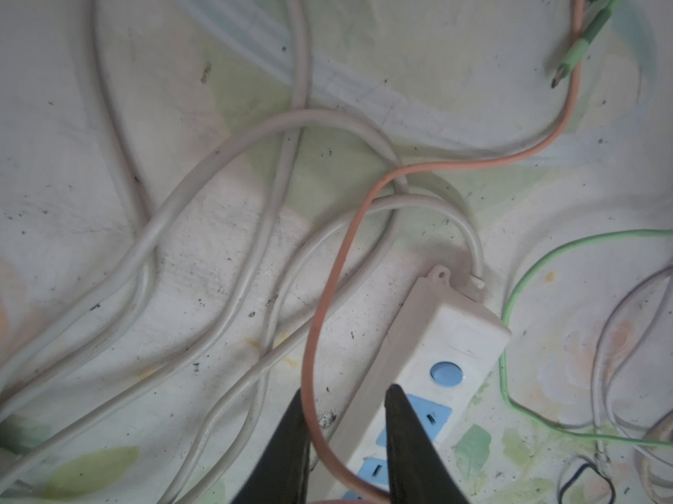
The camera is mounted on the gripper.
1. How much more distant from the viewpoint is pixel column 450, row 383 than pixel column 284, row 458?
By about 8.4 cm.
2. Quick one: depth of pixel column 109, row 124?
Approximately 11.7 cm.
3. distance camera pixel column 391, row 24
Its depth is about 12.2 cm.
4. Give an estimate of the distance between pixel column 334, row 229 and pixel column 109, row 124.
Just about 10.0 cm.
5. Between pixel column 334, row 229 and pixel column 653, row 213, which is at greater depth?
Pixel column 653, row 213.
6. Tell me the distance from the viewpoint to pixel column 101, row 440.
Around 16.6 cm.
7. How far are pixel column 653, row 213 and pixel column 391, row 24 from each other?
I'd say 20.1 cm.
8. How far apart, point to point, are pixel column 101, row 440 and pixel column 284, row 458?
I'd say 16.2 cm.
